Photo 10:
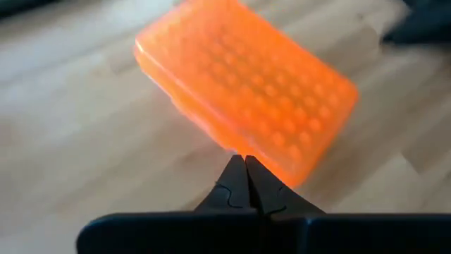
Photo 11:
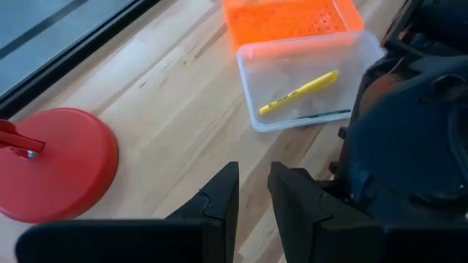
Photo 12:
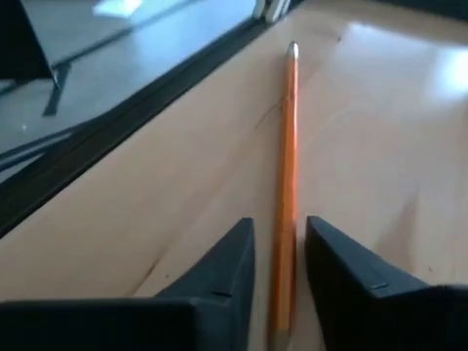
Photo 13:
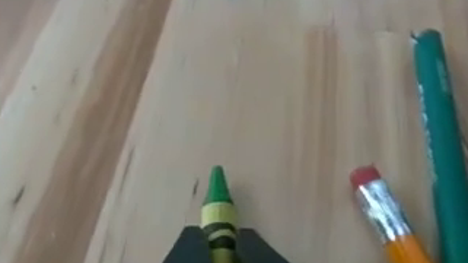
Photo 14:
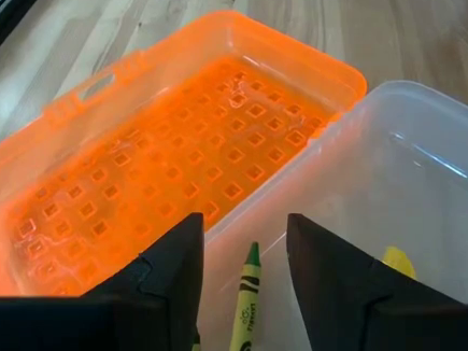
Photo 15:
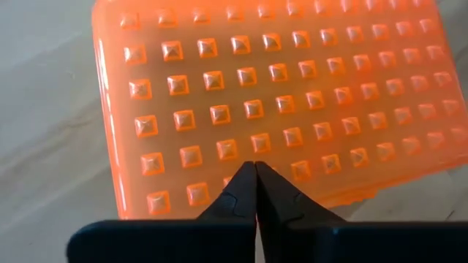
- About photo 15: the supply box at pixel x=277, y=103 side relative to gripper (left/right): Right.
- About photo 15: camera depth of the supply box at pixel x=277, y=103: 13 cm.
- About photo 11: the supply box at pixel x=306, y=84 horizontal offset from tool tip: Right: 10 cm.
